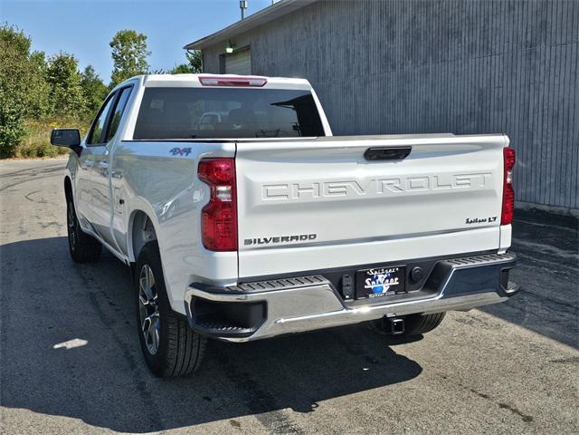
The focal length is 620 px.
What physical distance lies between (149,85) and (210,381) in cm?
259

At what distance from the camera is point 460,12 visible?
1261 cm

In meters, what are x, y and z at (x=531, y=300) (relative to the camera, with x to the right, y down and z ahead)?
(2.34, 0.80, 5.98)

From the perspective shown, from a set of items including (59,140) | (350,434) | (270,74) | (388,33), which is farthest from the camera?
(270,74)

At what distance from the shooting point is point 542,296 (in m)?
6.09

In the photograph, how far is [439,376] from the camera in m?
4.22

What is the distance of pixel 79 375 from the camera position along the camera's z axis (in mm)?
4273

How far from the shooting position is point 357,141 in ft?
11.7

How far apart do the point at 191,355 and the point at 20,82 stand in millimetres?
32061

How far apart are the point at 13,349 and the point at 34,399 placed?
3.31 feet

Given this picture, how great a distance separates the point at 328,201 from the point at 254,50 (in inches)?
847

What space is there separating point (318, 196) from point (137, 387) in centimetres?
178

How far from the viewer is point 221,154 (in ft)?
10.8

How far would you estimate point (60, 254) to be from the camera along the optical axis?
27.0 feet

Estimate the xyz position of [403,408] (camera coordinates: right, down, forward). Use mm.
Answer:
(692, 1152, 3748)

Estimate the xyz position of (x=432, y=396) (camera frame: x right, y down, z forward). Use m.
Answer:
(0.90, 1.13, 3.91)

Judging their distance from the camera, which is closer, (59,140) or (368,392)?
(368,392)

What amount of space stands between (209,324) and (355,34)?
14.7 m

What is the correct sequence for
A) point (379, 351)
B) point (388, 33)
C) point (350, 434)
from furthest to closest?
point (388, 33)
point (379, 351)
point (350, 434)

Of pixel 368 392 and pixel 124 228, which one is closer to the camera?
pixel 368 392

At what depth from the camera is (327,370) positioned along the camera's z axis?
434 cm

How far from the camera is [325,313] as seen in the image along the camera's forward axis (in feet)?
11.4

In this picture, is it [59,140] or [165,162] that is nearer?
[165,162]
